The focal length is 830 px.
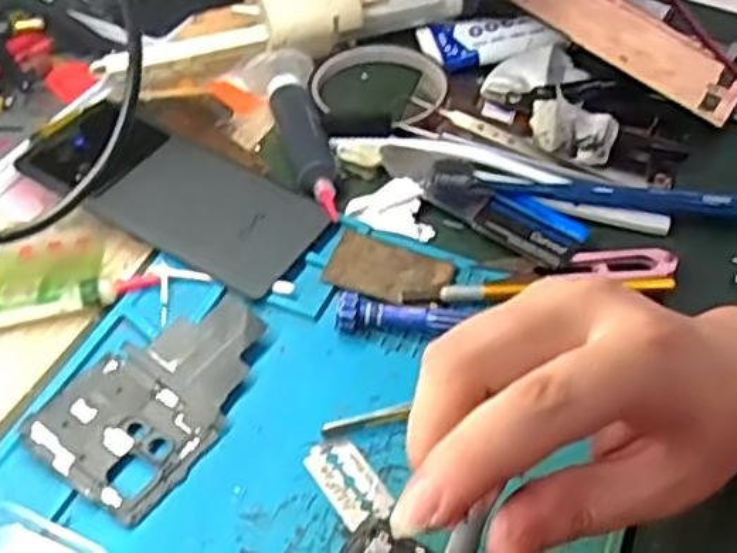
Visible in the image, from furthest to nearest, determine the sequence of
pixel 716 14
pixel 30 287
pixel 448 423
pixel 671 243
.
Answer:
pixel 716 14 > pixel 671 243 > pixel 30 287 > pixel 448 423

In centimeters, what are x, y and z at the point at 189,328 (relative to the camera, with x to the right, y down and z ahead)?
(-8.1, 2.3, 37.9)

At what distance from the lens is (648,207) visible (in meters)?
0.438

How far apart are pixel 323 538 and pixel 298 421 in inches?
2.12

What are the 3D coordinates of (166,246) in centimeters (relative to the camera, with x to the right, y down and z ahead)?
(-10.0, -1.5, 41.5)

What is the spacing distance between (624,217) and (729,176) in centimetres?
7.8

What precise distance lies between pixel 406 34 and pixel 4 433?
1.124 ft

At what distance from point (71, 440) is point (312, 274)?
0.135m

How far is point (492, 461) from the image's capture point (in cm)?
20.2

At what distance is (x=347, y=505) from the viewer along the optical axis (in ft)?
1.099

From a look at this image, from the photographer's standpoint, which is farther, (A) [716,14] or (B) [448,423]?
(A) [716,14]

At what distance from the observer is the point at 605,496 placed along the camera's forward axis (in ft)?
0.771

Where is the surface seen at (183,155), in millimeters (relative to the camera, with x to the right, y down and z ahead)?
(-101, -66, 458)

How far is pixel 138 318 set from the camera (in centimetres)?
39.2

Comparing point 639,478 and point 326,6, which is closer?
point 639,478

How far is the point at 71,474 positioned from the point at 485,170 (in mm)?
258

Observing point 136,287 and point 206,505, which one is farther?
point 136,287

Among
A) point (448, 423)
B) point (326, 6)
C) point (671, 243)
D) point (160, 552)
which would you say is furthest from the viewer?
point (326, 6)

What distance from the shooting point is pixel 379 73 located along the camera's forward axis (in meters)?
0.531

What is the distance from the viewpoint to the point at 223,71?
20.37 inches

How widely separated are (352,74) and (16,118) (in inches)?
8.06

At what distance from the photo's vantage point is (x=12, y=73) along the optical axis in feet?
1.628

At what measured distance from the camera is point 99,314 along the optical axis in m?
0.397
